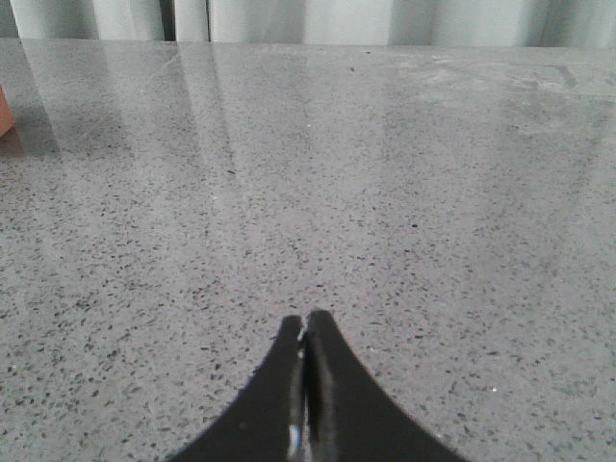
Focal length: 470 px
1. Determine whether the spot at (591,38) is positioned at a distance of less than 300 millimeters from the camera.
no
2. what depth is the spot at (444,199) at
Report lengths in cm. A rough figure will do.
I'd say 29 centimeters.
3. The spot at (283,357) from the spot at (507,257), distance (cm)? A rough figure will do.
Best guess: 18 centimeters.
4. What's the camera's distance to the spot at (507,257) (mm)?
238 millimeters.
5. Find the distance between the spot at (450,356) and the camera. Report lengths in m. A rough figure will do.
Maybe 0.18 meters.
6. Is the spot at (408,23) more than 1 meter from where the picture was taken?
no
